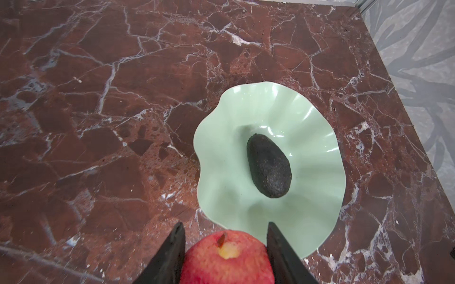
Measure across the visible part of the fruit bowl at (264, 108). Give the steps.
Real span ≈ 22.8 cm
Edge pixels: (194, 133), (344, 192)
Span in pixels = √((344 − 194)² + (192 − 133)²) = 161 px
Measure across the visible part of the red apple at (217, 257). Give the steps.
Real span ≈ 4.2 cm
Edge pixels: (185, 257), (267, 257)
Span in pixels = 267 − 185 = 82 px
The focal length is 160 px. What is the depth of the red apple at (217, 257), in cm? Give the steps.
Distance from the camera = focal length × real span ÷ span in pixels = 160 × 4.2 ÷ 82 = 8.2 cm
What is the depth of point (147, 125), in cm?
24.3
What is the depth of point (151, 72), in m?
0.264
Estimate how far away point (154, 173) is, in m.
0.231
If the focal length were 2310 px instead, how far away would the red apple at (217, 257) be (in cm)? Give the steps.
Distance from the camera = focal length × real span ÷ span in pixels = 2310 × 4.2 ÷ 82 = 118.3 cm
